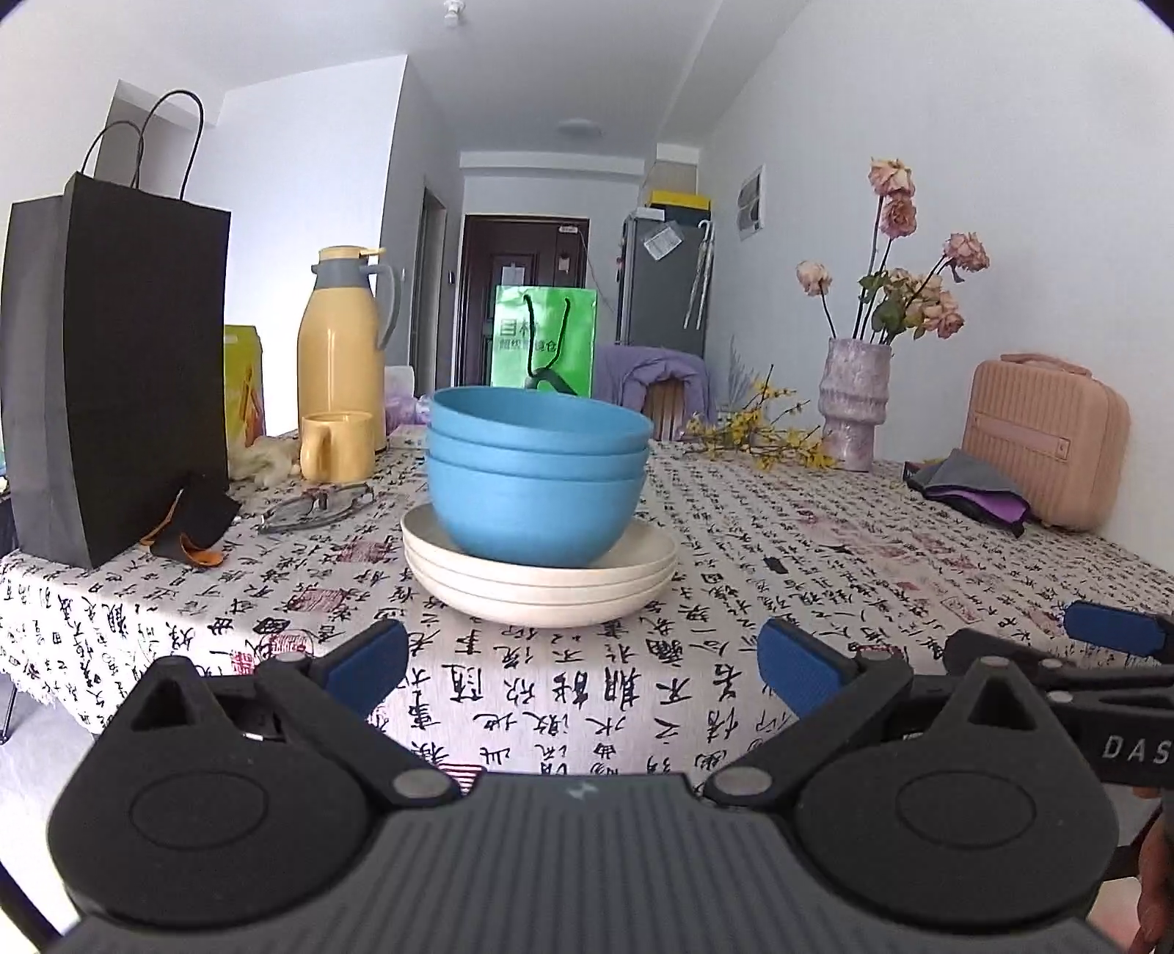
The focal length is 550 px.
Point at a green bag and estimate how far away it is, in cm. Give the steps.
Pixel: (541, 337)
Edges: (493, 336), (595, 343)
Span in the image = sqrt((595 - 493)^2 + (343 - 336)^2) = 102 px
Actual span: about 17.4 cm
Depth = focal length * actual span / span in the image = 550 * 17.4 / 102 = 93.8 cm
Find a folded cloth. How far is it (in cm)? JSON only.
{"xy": [968, 486], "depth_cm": 67.6}
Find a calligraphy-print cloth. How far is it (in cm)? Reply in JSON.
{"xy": [734, 588], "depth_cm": 41.5}
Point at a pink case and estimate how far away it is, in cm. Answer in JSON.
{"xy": [1043, 439], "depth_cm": 62.6}
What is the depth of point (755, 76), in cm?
227.7
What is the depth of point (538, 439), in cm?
30.4
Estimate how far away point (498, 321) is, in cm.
89.3
